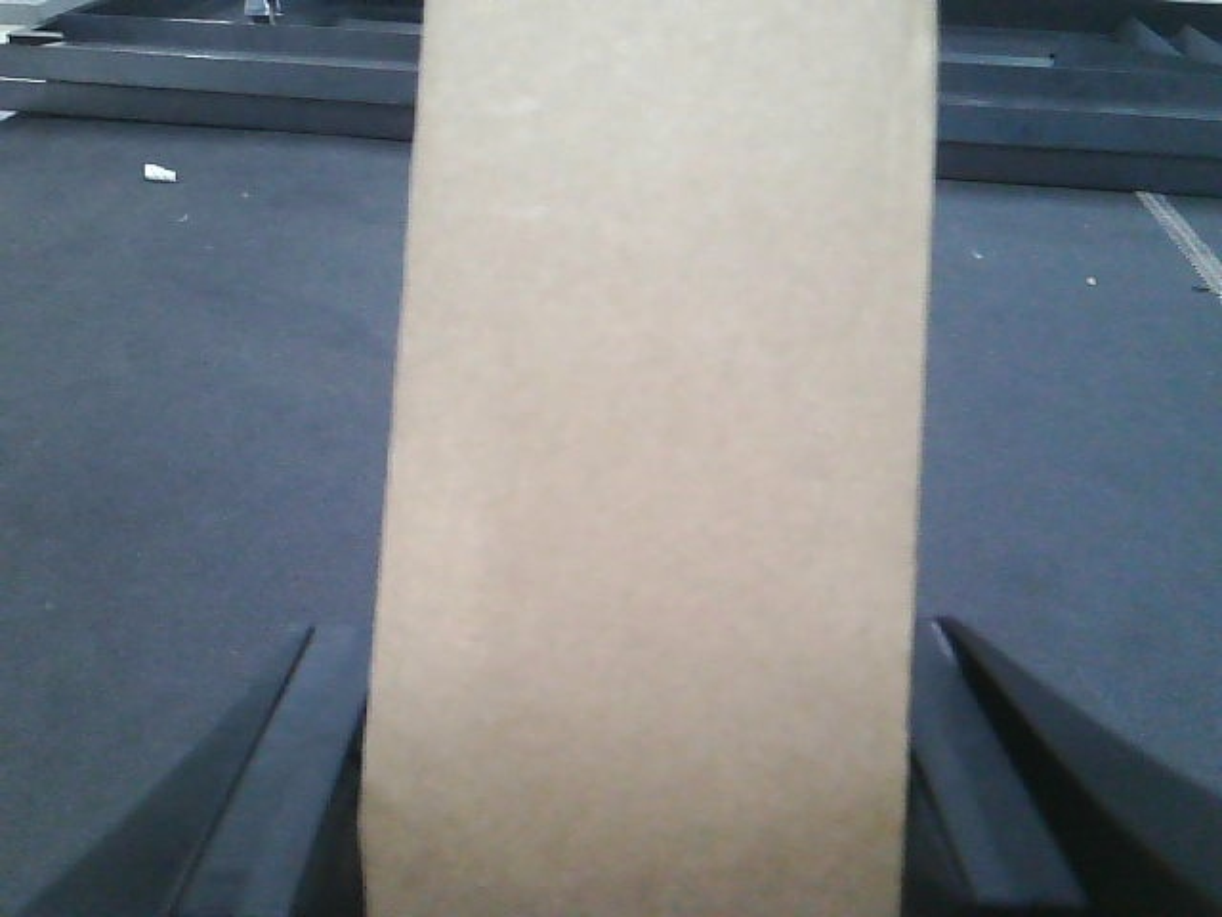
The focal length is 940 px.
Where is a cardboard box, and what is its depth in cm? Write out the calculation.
Location: (659, 383)
Edges: (390, 446), (918, 470)
Span in pixels = sqrt((918 - 390)**2 + (470 - 446)**2) = 529 px
Physical span ~ 4.8 cm
Distance from the camera = focal length * physical span / span in pixels = 940 * 4.8 / 529 = 8.5 cm
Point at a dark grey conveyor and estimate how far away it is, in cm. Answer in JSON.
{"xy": [193, 383], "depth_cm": 68.4}
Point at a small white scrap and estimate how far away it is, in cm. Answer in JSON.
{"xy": [163, 172], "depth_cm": 100.1}
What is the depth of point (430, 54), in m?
0.089
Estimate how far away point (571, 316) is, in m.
0.085
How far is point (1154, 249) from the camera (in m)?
0.879
